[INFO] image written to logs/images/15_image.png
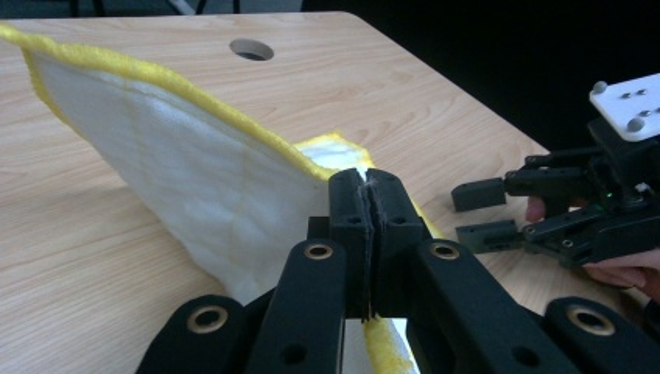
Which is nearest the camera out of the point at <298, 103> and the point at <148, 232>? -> The point at <148, 232>.
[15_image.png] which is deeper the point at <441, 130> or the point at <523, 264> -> The point at <441, 130>.
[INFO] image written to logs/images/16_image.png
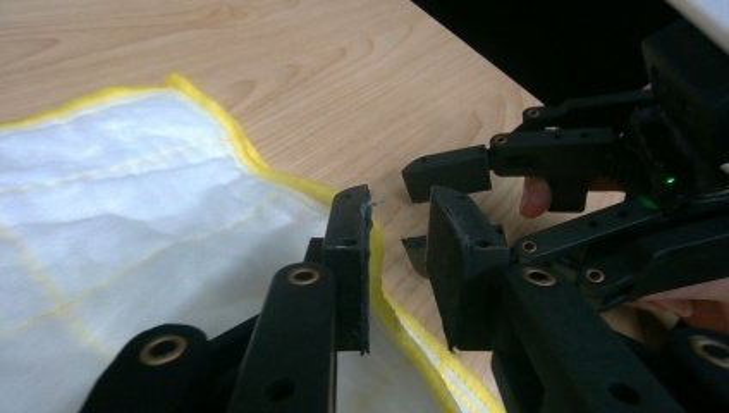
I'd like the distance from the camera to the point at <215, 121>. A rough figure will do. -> Roughly 17 cm.
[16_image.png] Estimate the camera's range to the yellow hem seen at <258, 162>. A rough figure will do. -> Roughly 18 cm.
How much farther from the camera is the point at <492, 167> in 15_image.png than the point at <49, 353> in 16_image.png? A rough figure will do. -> 27 cm.
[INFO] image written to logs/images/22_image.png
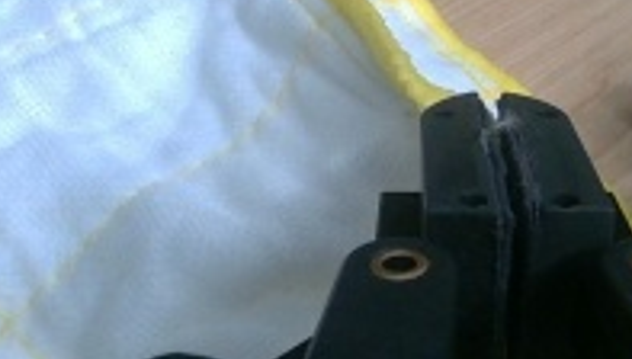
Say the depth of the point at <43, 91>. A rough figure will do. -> Roughly 17 cm.
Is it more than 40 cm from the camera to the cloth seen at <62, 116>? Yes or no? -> No.
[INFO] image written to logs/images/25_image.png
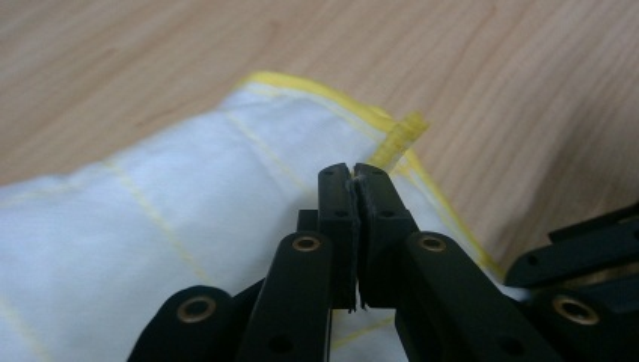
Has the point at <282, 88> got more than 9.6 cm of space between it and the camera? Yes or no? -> Yes.
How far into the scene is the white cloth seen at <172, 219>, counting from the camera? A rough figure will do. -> Roughly 14 cm.
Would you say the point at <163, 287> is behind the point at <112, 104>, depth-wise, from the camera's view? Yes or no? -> No.
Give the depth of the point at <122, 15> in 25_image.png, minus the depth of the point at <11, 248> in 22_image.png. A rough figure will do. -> 6 cm.
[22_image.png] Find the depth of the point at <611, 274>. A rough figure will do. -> Roughly 7 cm.
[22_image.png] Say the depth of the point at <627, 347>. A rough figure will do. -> Roughly 6 cm.
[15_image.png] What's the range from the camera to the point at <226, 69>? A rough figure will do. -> Roughly 34 cm.
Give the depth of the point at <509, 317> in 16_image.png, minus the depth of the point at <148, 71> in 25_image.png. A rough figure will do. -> -11 cm.
